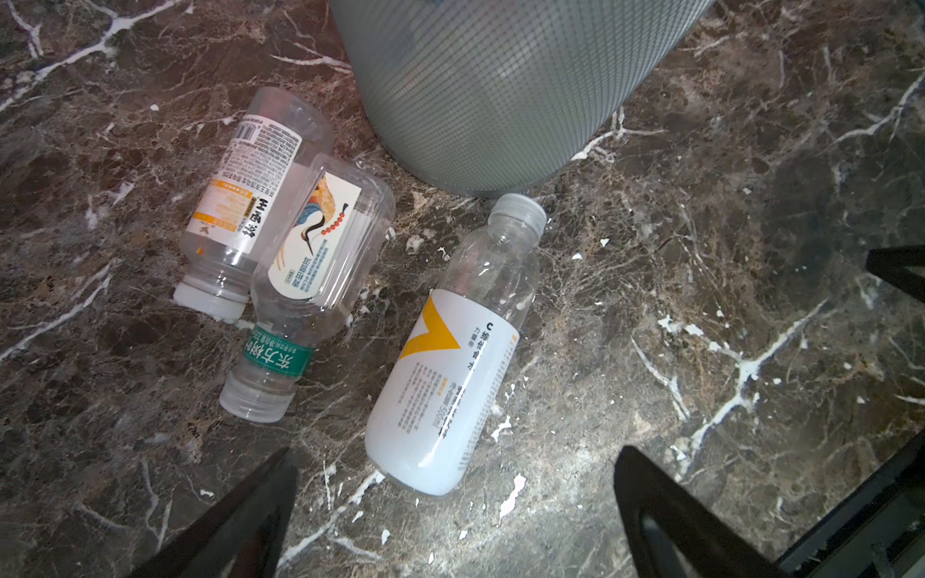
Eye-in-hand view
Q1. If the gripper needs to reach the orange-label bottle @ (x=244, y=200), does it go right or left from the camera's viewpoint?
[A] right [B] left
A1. B

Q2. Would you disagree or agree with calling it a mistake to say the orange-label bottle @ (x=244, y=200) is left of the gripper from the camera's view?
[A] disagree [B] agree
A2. A

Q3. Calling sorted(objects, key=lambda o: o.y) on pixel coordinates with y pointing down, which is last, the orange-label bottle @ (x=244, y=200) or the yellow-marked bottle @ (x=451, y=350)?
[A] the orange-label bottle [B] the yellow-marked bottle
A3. B

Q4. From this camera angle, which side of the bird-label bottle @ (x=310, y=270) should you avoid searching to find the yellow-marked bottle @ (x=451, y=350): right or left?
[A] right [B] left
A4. B

